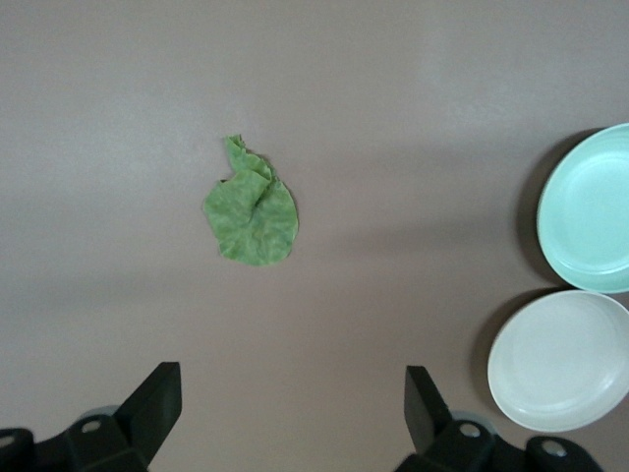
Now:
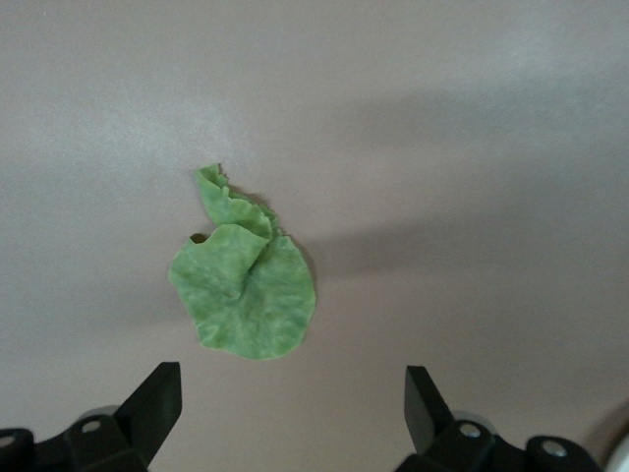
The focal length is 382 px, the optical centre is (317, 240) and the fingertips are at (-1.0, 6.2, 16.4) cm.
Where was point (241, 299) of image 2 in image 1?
[250, 223]
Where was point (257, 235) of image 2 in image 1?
[263, 177]
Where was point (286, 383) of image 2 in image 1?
[277, 285]
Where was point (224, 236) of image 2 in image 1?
[242, 177]
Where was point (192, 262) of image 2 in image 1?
[219, 197]
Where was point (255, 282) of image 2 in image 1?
[259, 212]
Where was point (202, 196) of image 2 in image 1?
[228, 154]
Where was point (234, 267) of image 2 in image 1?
[247, 198]
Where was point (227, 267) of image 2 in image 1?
[243, 199]
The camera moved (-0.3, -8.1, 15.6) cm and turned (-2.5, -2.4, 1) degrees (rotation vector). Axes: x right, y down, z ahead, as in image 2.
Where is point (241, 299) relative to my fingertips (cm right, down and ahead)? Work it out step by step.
Same point in image 1: (250, 223)
Lens distortion: small
Corrected for the turn = (250, 223) rotated by (2.5, 2.4, -1) degrees = (266, 207)
Shift in y = 207 - 299 = -92 px
Pixels from centre = 207 - 240 = -33 px
Depth = (focal length * move down - pixels from centre * move ahead) / shift = (382 * (-8.1) - (-33) * 15.6) / (-92) = (-3094.2 - (-514.8)) / (-92) = -2579.4 / (-92) = 28.0 cm
Right of the camera = (x - centre x) * depth / focal length = (241 - 317) * 28.0 / 382 = -5.6 cm
Down from the camera = (y - centre y) * depth / focal length = (299 - 240) * 28.0 / 382 = 4.3 cm
From the fingertips = (right, down, depth) - fingertips = (-5.6, 4.3, 28.0) - (-1.0, 6.2, 16.4) = (-4.6, -1.9, 11.6) cm
Between the fingers? no
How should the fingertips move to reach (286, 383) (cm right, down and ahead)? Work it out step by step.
Same point in image 1: (277, 285)
Lens distortion: small
Corrected for the turn = (277, 285) rotated by (2.5, 2.4, -1) degrees = (294, 269)
Shift in y = 269 - 383 = -114 px
Pixels from centre = 269 - 240 = 29 px
Depth = (focal length * move down - pixels from centre * move ahead) / shift = (382 * (-8.1) - 29 * 15.6) / (-114) = (-3094.2 - 452.4) / (-114) = -3546.6 / (-114) = 31.1 cm
Right of the camera: about -2.5 cm
Down from the camera: about 11.8 cm
From the fingertips = (right, down, depth) - fingertips = (-2.5, 11.8, 31.1) - (-1.0, 6.2, 16.4) = (-1.5, 5.6, 14.7) cm
Between the fingers? no
